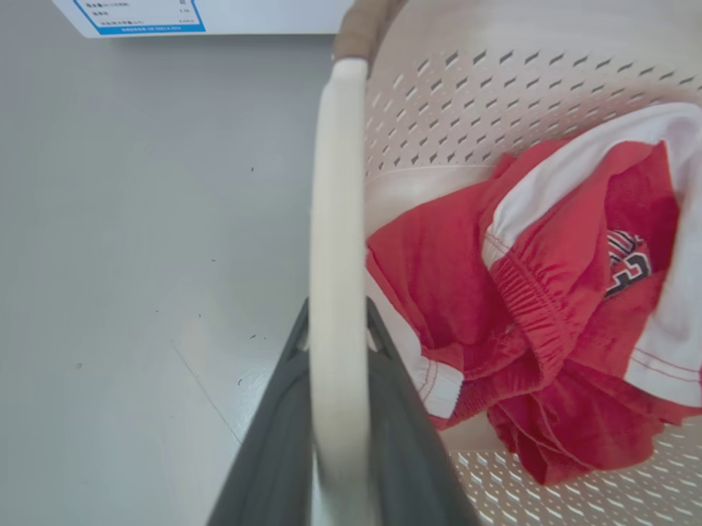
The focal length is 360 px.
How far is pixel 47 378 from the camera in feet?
0.70

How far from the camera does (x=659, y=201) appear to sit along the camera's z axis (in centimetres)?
18.2

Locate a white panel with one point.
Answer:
(131, 14)

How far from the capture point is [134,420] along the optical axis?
0.22 meters

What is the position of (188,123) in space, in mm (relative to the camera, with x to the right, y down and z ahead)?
(-111, -95, 244)

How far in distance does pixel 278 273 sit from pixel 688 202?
0.23m

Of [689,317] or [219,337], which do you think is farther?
[219,337]

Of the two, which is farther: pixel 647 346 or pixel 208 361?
pixel 208 361

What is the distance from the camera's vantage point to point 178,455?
221 millimetres

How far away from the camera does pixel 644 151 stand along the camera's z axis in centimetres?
18.1

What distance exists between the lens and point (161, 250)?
23.4 cm

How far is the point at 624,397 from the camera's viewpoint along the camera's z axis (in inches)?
6.55

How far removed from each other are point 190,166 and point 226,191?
0.03 meters

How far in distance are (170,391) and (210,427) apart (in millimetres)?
35

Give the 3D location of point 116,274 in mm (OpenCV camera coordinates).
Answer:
(-152, 7, 228)

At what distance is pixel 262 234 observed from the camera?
24.4cm

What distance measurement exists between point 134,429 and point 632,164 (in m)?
0.32
